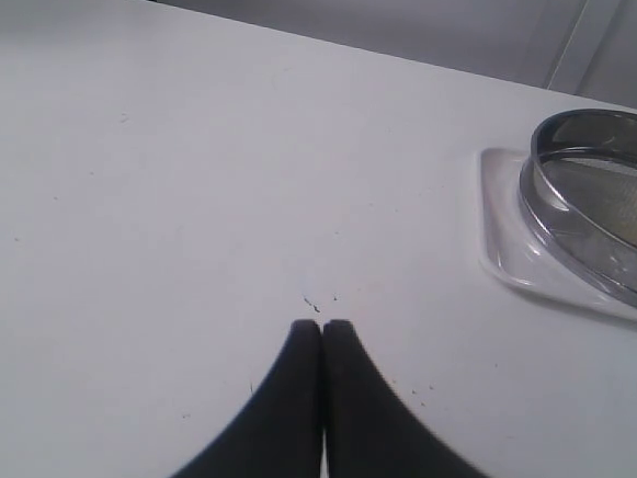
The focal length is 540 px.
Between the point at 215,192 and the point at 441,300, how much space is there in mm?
185

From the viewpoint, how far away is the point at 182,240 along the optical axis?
1.205 feet

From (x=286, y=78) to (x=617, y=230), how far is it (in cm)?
35.6

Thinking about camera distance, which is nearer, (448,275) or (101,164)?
(448,275)

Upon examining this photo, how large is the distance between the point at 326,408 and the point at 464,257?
32.4 centimetres

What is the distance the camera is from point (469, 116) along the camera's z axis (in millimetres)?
578

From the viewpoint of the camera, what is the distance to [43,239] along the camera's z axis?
35.0 centimetres

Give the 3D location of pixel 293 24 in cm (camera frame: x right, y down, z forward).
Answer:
(-4.8, -41.0, 102.0)

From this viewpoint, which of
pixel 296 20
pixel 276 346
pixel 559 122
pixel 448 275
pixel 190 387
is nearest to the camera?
pixel 190 387

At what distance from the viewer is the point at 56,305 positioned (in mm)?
312

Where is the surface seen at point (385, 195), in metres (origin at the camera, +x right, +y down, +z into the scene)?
(0.055, -0.036, 0.444)

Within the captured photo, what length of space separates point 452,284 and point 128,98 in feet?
1.125

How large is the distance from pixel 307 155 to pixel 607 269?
0.248m

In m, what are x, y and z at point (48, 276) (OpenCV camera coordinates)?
(-0.162, 0.023, 0.327)

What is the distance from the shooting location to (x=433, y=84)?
0.627 metres

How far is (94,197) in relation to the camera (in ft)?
1.271

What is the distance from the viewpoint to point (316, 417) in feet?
0.274

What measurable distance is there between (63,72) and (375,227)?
0.349 m

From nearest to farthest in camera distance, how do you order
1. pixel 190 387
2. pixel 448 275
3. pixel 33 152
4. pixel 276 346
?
pixel 190 387 < pixel 276 346 < pixel 448 275 < pixel 33 152

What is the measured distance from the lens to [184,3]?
1.029 m

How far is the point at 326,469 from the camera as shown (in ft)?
0.321

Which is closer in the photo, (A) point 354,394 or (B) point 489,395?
(A) point 354,394

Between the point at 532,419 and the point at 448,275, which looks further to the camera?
the point at 448,275
